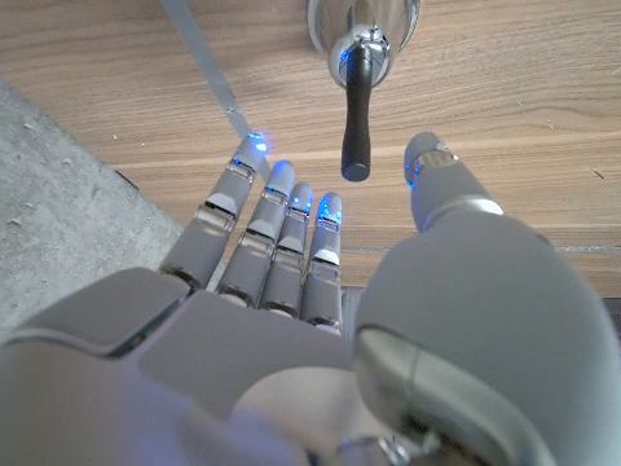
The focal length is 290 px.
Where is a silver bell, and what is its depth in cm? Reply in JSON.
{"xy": [362, 20], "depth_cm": 17.2}
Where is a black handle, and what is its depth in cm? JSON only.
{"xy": [357, 114], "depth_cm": 15.9}
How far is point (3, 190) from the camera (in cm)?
29.3
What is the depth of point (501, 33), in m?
0.202
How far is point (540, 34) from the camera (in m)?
0.200
